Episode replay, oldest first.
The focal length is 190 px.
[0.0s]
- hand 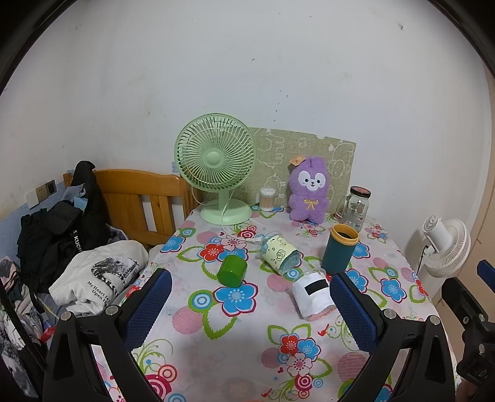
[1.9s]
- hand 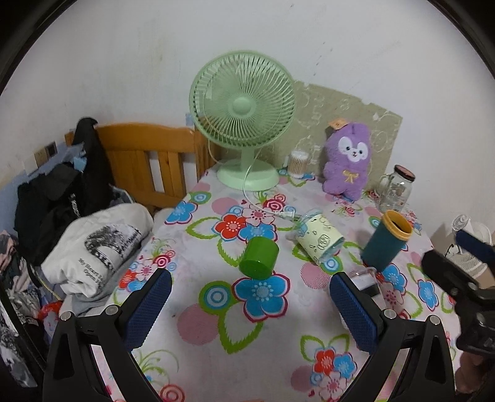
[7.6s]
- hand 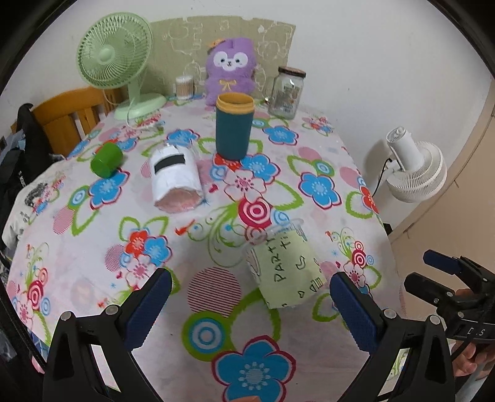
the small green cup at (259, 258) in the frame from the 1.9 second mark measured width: 4.8 cm.
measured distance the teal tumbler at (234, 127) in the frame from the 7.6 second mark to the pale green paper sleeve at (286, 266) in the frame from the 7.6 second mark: 21.7 cm.
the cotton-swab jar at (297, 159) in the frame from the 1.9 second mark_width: 5.9 cm.
